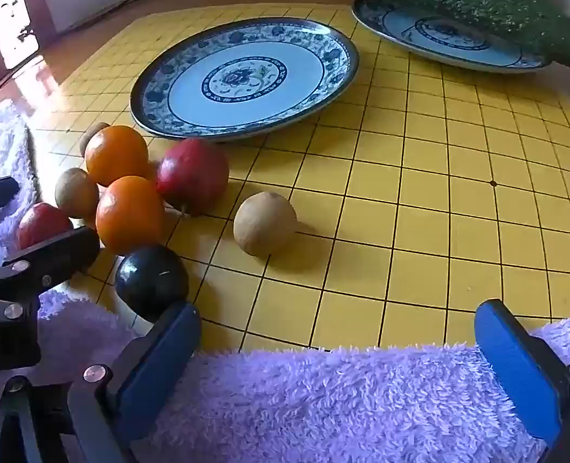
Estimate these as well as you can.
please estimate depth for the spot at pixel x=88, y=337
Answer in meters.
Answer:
0.103 m.
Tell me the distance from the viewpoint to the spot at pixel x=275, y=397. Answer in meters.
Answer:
0.089 m.
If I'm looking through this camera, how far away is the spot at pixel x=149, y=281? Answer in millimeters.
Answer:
108 mm.
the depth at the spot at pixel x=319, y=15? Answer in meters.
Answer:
0.256 m.
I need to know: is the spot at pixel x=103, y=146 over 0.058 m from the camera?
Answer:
Yes.
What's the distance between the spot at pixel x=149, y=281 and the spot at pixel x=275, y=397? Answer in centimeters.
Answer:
5.6 cm.
